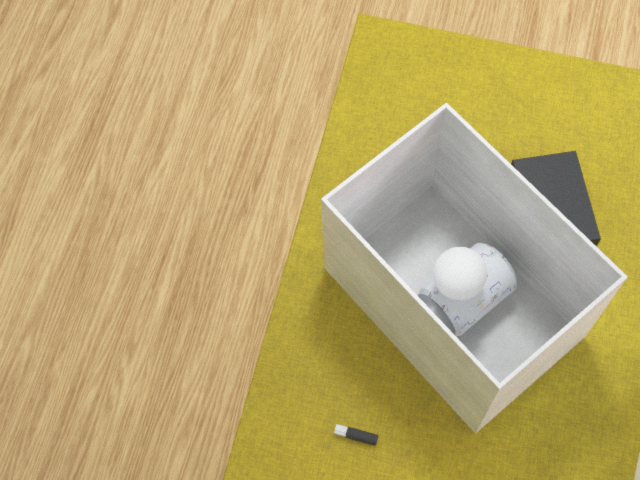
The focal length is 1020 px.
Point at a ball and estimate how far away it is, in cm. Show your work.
Position in the image: (460, 273)
Edge pixels: (433, 273), (486, 273)
Size in pixels = 486 - 433 = 53 px
True size ≈ 6.4 cm
Depth = focal length * true size / size in pixels = 1020 * 6.4 / 53 = 123.2 cm
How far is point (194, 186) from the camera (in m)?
2.44
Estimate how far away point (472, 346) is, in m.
1.35
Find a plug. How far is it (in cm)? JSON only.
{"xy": [356, 434], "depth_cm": 130.0}
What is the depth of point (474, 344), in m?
1.35
